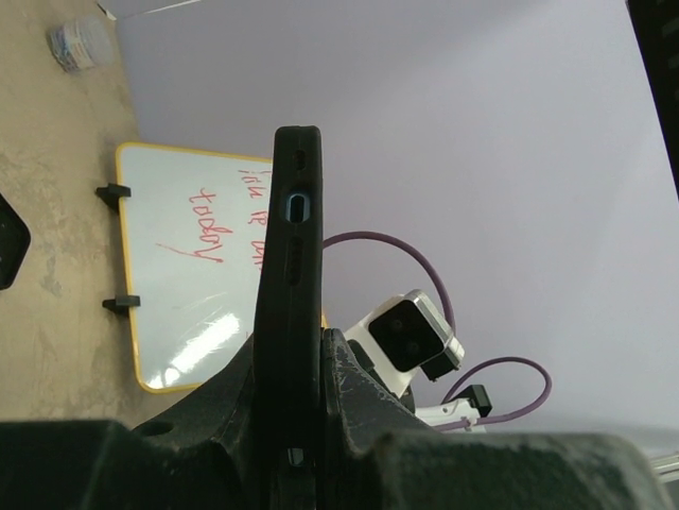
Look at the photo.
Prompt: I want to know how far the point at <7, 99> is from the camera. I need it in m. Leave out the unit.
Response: 0.436

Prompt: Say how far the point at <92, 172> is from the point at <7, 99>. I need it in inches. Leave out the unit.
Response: 6.0

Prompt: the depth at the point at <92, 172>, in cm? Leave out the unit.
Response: 58.2

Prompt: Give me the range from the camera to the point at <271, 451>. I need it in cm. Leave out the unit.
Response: 9.4

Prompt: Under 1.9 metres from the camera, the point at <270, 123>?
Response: Yes.

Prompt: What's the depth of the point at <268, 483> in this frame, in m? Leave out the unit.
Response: 0.095

